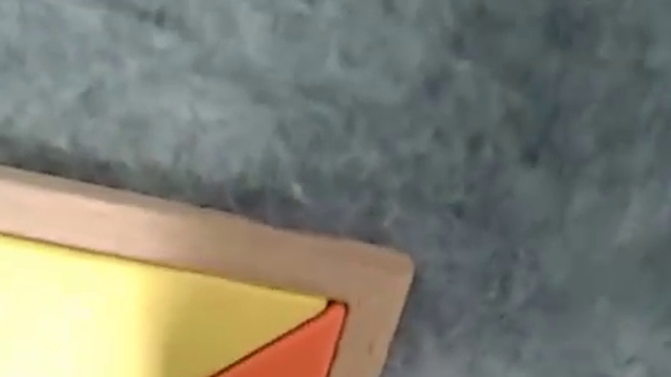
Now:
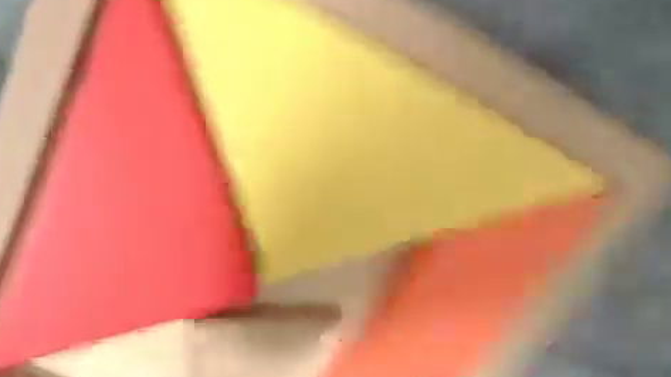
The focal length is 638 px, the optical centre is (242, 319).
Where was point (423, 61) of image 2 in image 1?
[88, 247]
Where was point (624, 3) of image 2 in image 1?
[287, 127]
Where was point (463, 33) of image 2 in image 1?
[117, 211]
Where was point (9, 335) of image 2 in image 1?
out of view
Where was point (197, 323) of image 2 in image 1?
out of view
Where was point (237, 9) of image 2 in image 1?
out of view
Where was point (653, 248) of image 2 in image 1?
[442, 354]
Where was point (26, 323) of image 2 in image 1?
out of view
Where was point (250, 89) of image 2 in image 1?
out of view
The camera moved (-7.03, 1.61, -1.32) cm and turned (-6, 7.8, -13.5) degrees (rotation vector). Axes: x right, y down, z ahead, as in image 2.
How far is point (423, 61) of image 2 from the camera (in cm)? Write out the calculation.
Match in image 1: (88, 247)
Lens distortion: small
Corrected for the turn = (88, 247) rotated by (6, -7.8, 13.5) degrees = (20, 127)
Parallax in x = 20 - 423 = -403 px
Pixels from centre = 20 - 242 = -222 px
Depth = (focal length × move right - pixels from centre × move ahead) / parallax = (638 × (-7.03) - (-222) × (-1.32)) / (-403) = (-4485.14 - 293.04) / (-403) = -4778.18 / (-403) = 11.9 cm
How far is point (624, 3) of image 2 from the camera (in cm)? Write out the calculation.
Match in image 1: (287, 127)
Lens distortion: small
Corrected for the turn = (287, 127) rotated by (6, -7.8, 13.5) degrees = (254, 60)
Parallax in x = 254 - 624 = -370 px
Pixels from centre = 254 - 242 = 12 px
Depth = (focal length × move right - pixels from centre × move ahead) / parallax = (638 × (-7.03) - 12 × (-1.32)) / (-370) = (-4485.14 - (-15.84)) / (-370) = -4469.3 / (-370) = 12.1 cm
